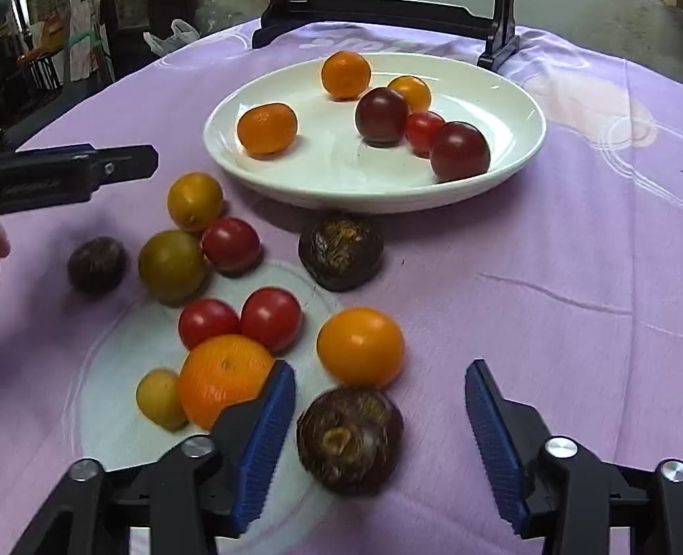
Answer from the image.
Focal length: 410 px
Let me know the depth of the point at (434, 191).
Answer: Approx. 195 mm.
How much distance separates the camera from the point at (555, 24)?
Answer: Approx. 794 mm.
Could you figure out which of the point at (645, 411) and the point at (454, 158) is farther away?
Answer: The point at (454, 158).
